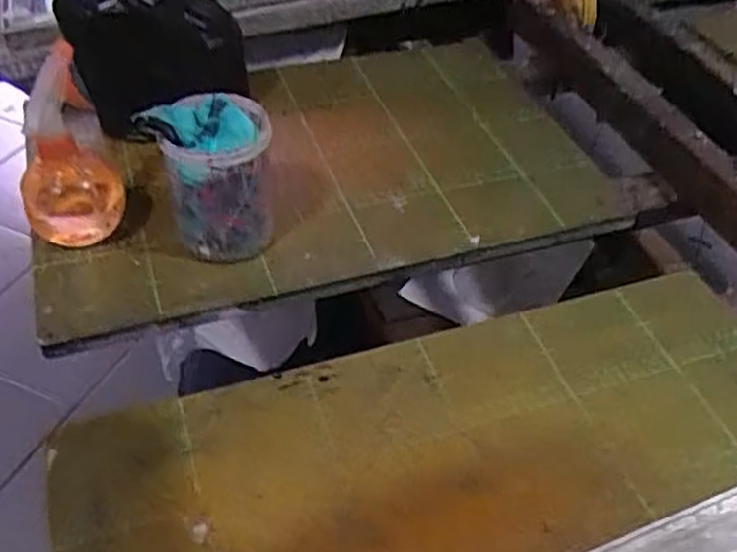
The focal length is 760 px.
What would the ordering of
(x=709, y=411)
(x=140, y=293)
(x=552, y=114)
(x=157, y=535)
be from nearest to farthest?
(x=157, y=535) < (x=709, y=411) < (x=140, y=293) < (x=552, y=114)

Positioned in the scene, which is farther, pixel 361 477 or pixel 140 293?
pixel 140 293

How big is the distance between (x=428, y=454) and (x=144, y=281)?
304 millimetres

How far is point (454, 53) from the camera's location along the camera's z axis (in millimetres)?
948

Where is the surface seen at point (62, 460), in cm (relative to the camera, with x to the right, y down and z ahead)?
(-21.8, 13.2, 55.3)

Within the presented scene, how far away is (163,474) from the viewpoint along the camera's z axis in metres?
0.555

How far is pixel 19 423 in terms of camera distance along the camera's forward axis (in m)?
1.661

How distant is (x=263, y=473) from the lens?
1.848 ft

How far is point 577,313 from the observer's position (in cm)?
66.5

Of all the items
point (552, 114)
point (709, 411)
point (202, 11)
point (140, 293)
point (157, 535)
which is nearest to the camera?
point (157, 535)

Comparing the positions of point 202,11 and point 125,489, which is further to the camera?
point 202,11

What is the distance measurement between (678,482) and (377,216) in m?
0.414

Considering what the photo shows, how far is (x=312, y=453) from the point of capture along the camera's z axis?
0.579 metres

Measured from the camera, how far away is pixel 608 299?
26.81 inches

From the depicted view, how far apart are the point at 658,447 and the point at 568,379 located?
0.087 metres

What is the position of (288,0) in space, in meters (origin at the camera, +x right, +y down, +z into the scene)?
(-0.103, -0.359, 0.987)

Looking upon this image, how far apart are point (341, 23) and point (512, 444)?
2.096ft

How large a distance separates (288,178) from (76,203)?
8.22 inches

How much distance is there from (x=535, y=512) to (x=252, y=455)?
0.701 ft

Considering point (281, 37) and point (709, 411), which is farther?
point (281, 37)

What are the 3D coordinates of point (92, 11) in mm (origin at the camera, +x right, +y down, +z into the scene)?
(-276, -265, 770)

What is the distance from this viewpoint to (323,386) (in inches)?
24.25

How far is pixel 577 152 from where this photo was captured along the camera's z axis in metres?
1.003
